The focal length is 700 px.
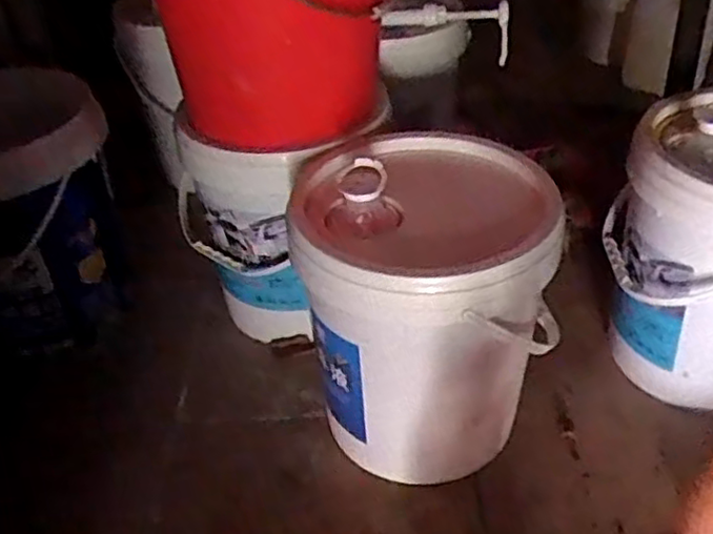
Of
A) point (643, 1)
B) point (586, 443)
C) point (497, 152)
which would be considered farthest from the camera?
point (643, 1)

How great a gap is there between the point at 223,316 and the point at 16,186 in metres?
0.35

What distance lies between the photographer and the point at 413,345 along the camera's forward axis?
2.339 feet

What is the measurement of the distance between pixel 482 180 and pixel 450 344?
215 mm

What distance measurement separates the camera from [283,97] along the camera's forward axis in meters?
1.05

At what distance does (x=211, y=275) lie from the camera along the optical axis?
3.538ft

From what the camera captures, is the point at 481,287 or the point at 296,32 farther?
the point at 296,32

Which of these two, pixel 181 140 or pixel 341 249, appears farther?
pixel 181 140

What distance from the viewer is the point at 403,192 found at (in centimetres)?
79.4

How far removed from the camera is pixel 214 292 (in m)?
1.09

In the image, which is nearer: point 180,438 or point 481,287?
point 481,287

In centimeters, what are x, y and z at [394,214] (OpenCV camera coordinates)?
(4.2, -5.7, 77.0)

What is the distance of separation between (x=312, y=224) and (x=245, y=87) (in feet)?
1.10

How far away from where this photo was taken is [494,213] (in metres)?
0.78

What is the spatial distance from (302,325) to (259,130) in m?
0.31

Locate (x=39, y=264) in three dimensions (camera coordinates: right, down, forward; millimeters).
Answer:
(-421, -3, 933)

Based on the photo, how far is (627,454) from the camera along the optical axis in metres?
0.92

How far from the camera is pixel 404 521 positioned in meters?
0.86

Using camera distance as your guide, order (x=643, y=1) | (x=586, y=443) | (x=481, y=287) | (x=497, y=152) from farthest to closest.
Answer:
(x=643, y=1) → (x=586, y=443) → (x=497, y=152) → (x=481, y=287)

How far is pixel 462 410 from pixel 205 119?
0.56m

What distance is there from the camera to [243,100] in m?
1.01

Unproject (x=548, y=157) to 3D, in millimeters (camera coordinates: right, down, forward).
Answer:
(342, -196, 1254)

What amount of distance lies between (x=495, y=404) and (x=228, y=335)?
44.0cm
